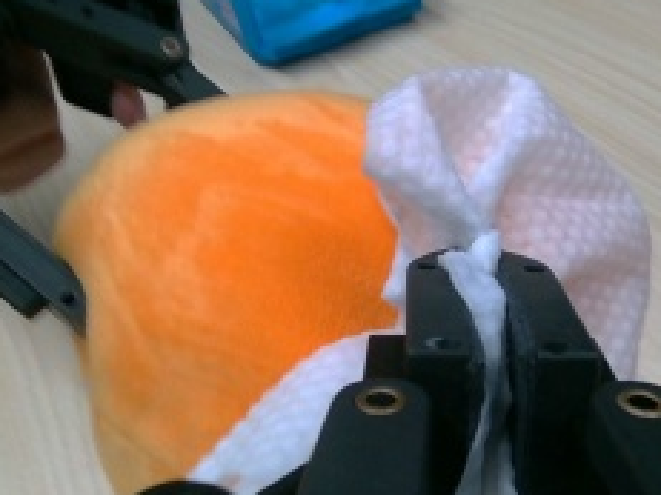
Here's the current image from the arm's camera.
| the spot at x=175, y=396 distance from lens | 11.3cm |
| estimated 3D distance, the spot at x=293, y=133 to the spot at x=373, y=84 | 22.1cm |
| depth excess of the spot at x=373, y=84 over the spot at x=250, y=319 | 23.6cm |
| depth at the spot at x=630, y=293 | 14.0cm |
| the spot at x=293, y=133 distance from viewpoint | 13.8cm |
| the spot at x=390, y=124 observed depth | 12.0cm |
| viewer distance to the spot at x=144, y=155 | 13.8cm |
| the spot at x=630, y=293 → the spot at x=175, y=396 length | 10.3cm |
